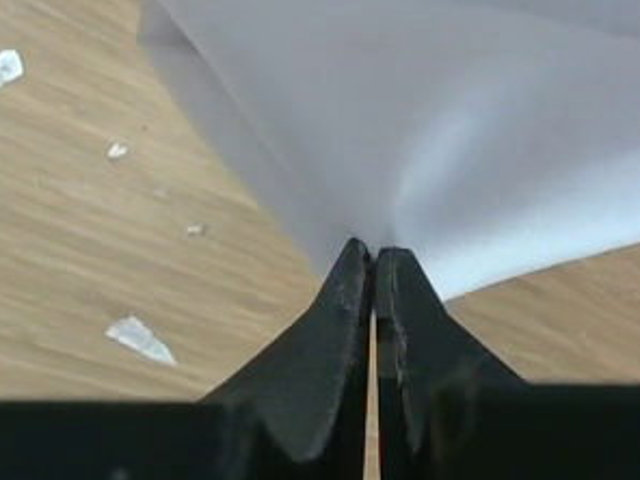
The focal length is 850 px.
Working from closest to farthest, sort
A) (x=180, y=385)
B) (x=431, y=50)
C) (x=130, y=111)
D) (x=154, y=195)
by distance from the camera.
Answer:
(x=431, y=50) → (x=130, y=111) → (x=154, y=195) → (x=180, y=385)

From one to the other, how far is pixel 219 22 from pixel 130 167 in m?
0.119

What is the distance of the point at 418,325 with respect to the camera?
0.346 feet

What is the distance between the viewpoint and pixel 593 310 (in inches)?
17.66

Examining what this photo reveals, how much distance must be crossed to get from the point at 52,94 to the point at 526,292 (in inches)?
9.70

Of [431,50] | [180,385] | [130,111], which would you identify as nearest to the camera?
[431,50]

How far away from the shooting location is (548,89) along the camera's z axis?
7.28 inches

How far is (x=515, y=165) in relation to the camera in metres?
0.174

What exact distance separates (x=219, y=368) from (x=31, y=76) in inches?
6.00

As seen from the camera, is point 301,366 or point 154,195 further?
point 154,195

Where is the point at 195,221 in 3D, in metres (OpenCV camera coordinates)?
(-0.047, -0.008, 0.333)

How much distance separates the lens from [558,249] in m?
0.177

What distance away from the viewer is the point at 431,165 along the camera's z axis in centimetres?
16.9

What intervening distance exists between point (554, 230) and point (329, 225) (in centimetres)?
4.7

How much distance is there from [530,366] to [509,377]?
15.01 inches

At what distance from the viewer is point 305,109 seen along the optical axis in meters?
0.182

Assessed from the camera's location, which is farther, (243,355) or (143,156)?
(243,355)

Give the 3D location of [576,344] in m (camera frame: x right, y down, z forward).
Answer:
(0.140, 0.057, 0.459)

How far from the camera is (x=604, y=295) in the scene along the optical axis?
0.445 m

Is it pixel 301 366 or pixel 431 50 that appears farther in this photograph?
pixel 431 50

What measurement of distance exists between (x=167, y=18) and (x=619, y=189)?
16.1 cm

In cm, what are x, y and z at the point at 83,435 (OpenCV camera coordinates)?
(-0.9, 0.8, 3.5)

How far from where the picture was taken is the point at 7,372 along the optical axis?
13.40 inches
